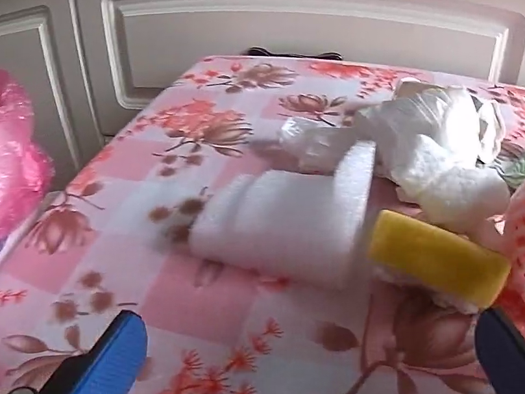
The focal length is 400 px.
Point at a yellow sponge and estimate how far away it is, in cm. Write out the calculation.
Location: (451, 265)
Opposite edges: (426, 286), (449, 232)
Span in the image = sqrt((449 - 426)^2 + (286 - 232)^2) = 59 px
True span: about 2.7 cm
Depth = focal length * true span / span in the image = 400 * 2.7 / 59 = 18.3 cm
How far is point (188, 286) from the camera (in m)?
0.20
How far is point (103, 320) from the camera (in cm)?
18.3
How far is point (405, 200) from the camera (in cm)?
25.8
